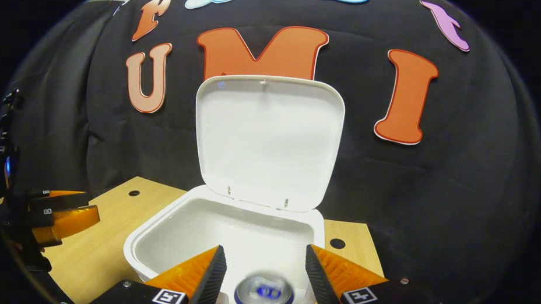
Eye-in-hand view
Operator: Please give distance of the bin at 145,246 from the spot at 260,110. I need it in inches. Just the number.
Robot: 9.1
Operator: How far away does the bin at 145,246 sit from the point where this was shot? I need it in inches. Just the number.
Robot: 5.9
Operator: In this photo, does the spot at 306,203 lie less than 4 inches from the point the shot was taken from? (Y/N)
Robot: N
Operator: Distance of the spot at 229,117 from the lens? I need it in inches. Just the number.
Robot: 9.2
